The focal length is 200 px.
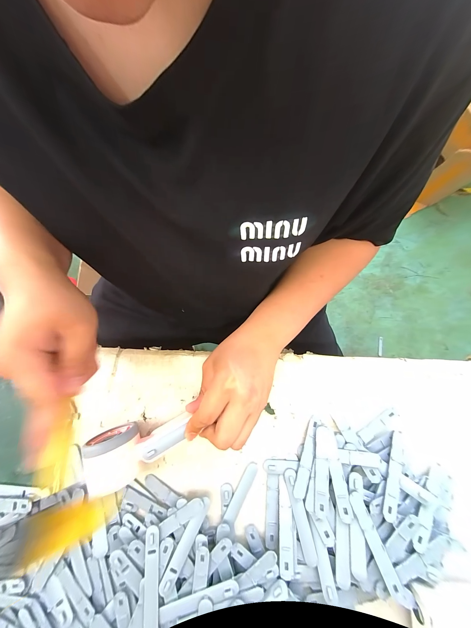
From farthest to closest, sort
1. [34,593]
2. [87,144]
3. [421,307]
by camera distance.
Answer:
[421,307] > [34,593] > [87,144]

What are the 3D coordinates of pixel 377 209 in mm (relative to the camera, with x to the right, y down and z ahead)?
(157, -116, 222)

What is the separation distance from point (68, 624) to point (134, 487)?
0.438ft

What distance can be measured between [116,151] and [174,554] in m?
0.410

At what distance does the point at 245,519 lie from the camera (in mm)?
251

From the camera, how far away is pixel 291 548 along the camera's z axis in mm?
230

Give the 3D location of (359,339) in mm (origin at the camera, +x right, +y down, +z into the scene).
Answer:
(602, 121, 979)

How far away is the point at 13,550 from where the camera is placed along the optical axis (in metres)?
0.242

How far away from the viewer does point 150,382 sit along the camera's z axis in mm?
287

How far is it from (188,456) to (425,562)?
0.277 m

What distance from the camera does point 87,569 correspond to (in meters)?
0.232

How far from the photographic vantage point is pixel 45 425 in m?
0.160

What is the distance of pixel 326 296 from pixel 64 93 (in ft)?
1.049

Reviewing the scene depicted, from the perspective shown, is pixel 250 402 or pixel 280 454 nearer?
pixel 250 402

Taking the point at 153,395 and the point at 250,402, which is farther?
the point at 153,395

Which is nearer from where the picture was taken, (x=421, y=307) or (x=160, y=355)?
(x=160, y=355)

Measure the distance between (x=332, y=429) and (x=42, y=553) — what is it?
279 millimetres

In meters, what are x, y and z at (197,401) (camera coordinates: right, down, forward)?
(-0.046, 0.107, 0.247)

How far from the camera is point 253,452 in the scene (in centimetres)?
26.6

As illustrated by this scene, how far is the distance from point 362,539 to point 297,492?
0.244ft

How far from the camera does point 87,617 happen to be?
0.221 meters

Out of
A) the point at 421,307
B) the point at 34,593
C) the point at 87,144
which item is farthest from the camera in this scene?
the point at 421,307

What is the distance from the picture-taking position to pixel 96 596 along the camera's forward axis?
22.7 centimetres
